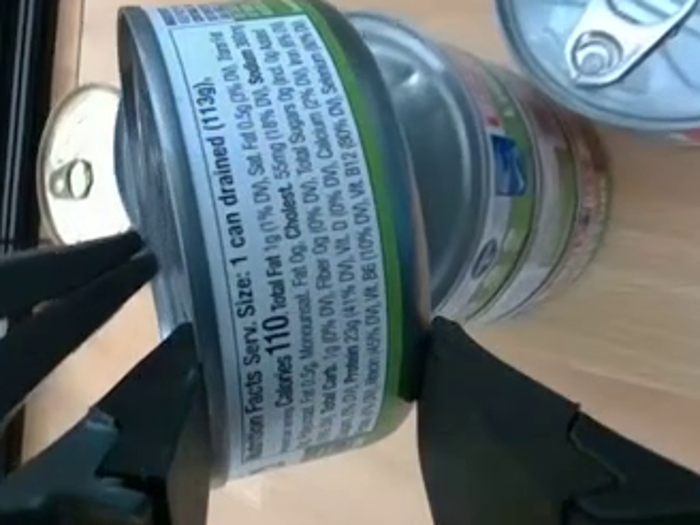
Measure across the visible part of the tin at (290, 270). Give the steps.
Actual size: about 6.8 cm
Opposite edges: (231, 4), (332, 453)
Size in the image = sqrt((332 - 231)^2 + (453 - 4)^2) = 460 px
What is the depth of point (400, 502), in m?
0.315
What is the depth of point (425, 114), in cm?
14.1
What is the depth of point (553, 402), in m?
0.075
